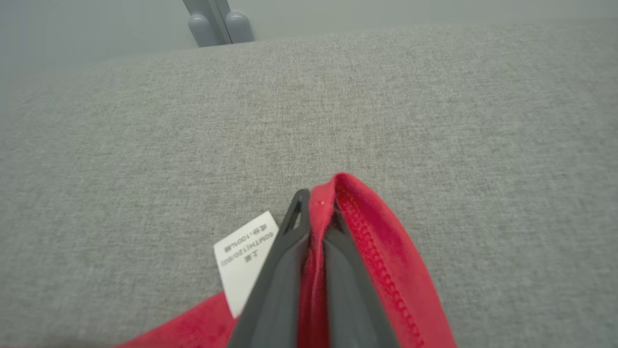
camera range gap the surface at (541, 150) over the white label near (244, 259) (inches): 1
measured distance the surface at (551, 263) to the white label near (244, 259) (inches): 5
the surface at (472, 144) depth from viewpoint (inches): 5
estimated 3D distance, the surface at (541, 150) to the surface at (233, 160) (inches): 6
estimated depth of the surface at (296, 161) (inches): 5
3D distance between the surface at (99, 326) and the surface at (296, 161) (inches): 4
